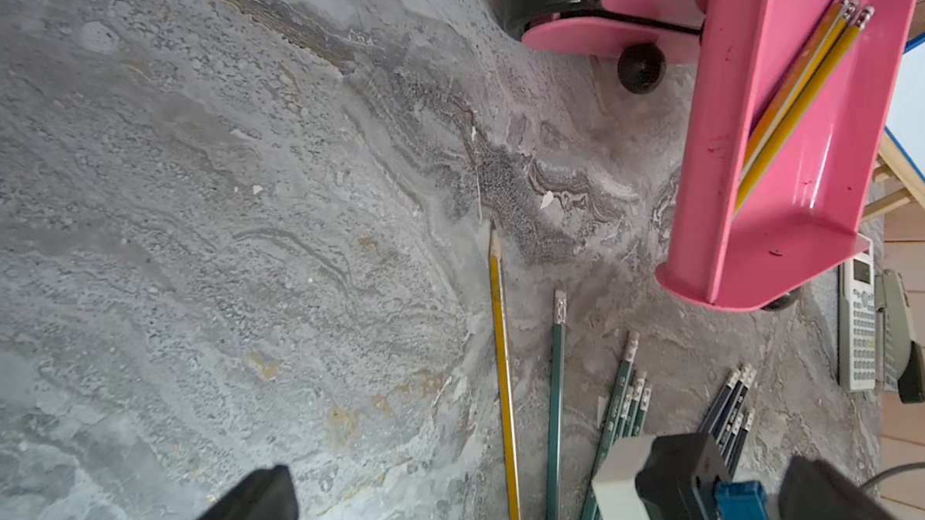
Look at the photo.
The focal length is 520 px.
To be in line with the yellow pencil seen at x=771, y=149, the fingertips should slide 11.5 cm right.
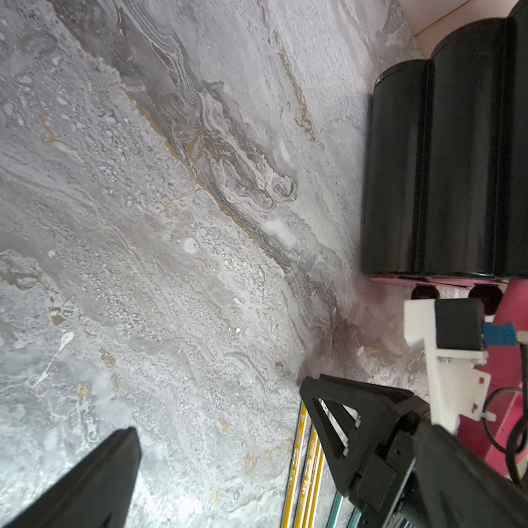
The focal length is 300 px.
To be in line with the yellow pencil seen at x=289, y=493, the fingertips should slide 1.1 cm right.
